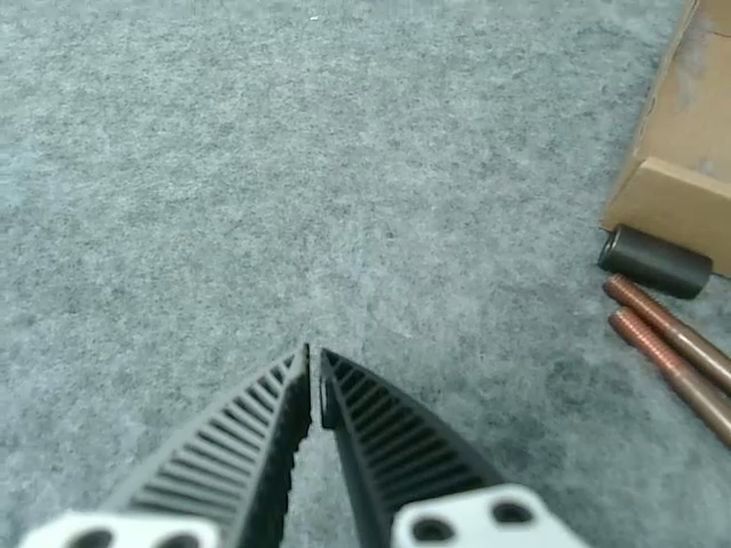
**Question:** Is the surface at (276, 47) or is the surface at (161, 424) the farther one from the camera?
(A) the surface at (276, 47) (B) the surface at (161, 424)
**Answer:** A

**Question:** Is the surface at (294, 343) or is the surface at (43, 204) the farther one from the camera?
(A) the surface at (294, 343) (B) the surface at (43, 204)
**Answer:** B

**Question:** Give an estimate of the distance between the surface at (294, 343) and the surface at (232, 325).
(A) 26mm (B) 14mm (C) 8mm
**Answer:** A

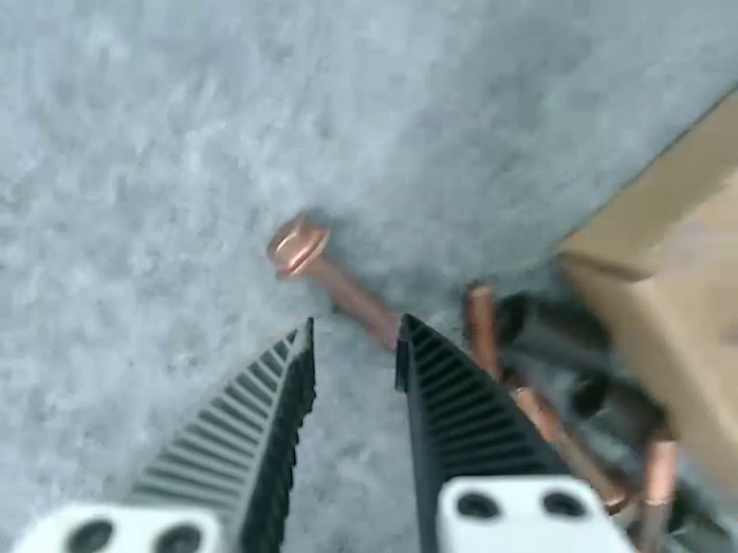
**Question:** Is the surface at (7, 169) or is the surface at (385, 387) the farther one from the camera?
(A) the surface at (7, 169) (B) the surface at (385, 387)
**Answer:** B

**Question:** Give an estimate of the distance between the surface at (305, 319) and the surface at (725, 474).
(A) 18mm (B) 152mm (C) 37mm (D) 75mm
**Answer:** B

